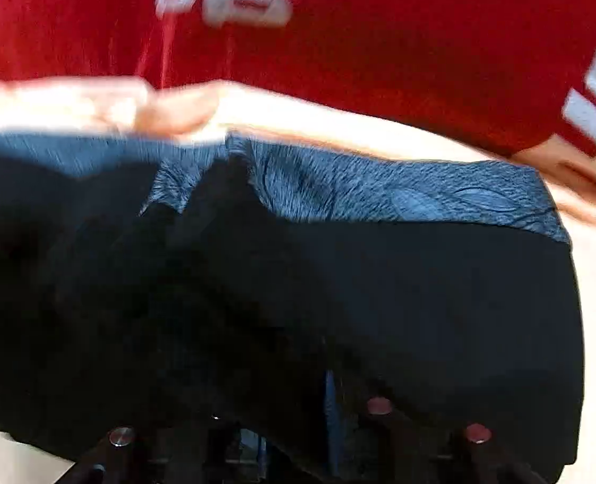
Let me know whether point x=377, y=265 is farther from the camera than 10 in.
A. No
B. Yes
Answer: A
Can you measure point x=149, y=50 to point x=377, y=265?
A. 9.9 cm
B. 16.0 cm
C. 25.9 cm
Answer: C
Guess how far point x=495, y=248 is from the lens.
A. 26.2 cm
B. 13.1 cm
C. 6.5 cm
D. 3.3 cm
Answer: B
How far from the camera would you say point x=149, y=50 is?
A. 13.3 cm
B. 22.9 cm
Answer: B
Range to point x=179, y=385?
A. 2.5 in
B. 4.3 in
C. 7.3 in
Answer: B
